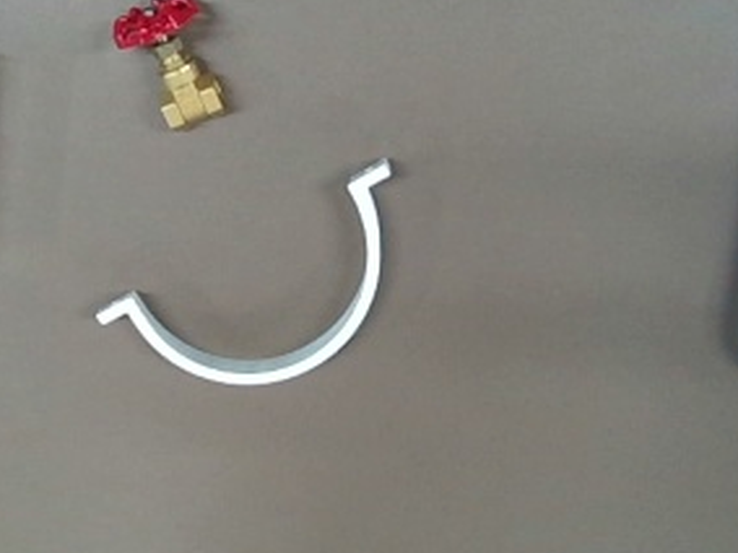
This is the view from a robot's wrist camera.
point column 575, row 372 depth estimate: 25.5 inches
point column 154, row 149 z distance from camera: 23.7 inches
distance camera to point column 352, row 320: 24.0 inches
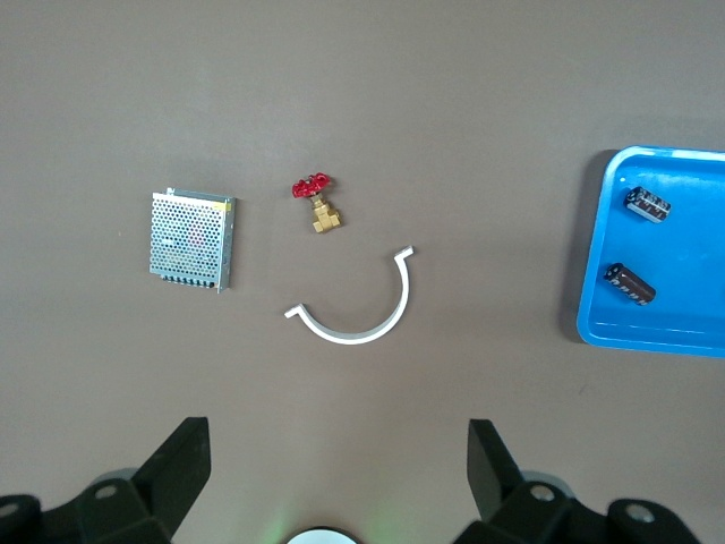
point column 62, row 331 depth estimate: 26.2 inches
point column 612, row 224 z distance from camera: 23.1 inches
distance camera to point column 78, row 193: 24.4 inches
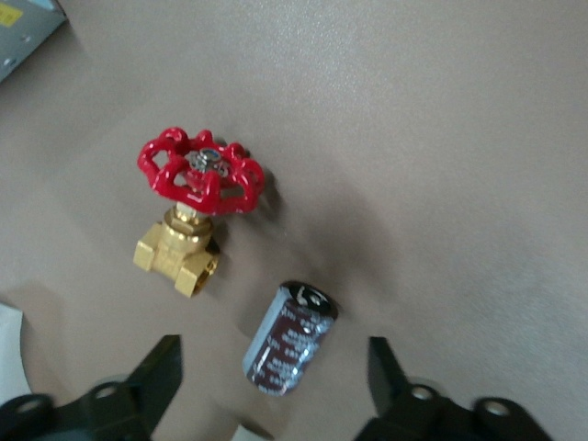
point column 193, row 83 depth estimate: 6.7 inches
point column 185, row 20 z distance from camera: 6.5 inches
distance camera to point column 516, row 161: 5.9 inches
